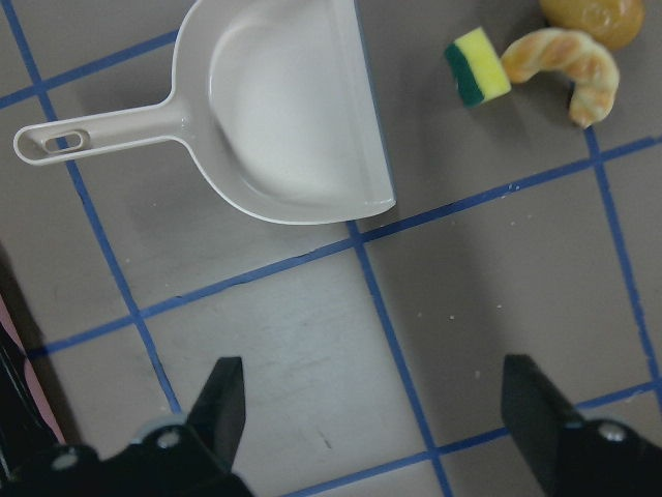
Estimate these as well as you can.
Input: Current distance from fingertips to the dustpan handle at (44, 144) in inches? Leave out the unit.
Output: 14.0
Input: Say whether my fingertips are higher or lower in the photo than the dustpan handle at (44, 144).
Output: lower
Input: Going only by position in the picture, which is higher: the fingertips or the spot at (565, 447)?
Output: the fingertips
